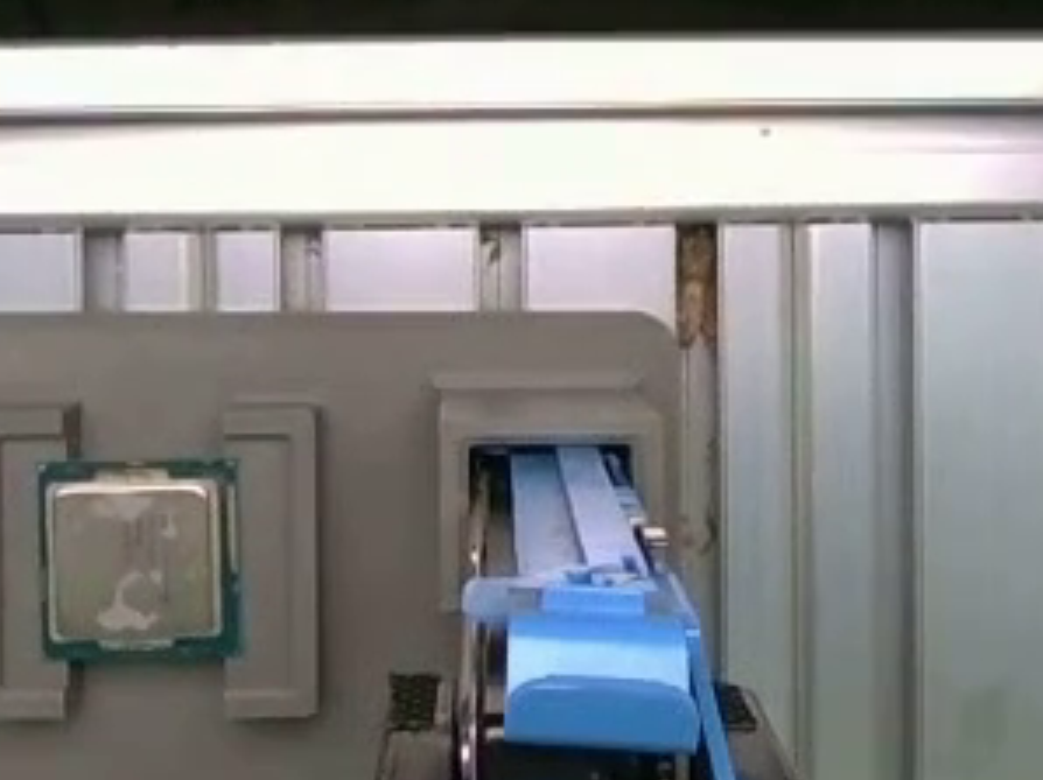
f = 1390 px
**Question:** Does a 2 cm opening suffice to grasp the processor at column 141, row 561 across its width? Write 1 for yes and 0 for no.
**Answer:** 0

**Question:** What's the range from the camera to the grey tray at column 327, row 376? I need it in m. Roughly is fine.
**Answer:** 0.27

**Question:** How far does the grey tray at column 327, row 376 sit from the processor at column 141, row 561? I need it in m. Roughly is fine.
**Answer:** 0.05

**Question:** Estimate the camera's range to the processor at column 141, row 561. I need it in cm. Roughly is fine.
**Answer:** 26

